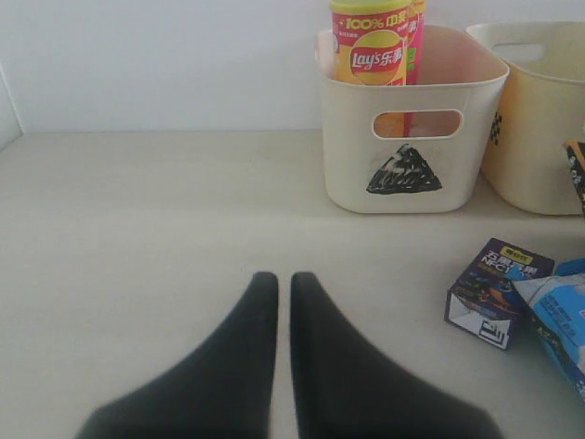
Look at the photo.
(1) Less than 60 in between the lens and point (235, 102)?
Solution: yes
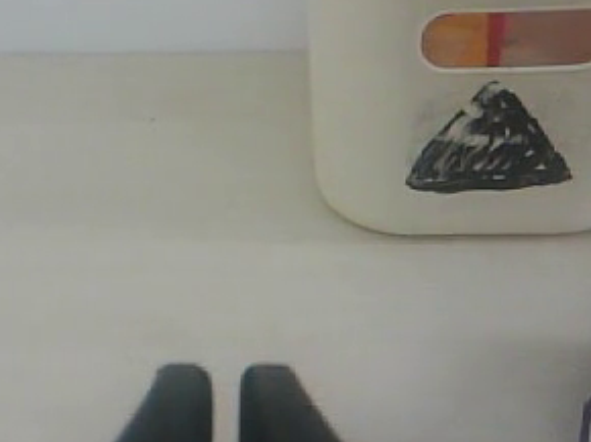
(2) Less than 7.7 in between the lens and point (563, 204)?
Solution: no
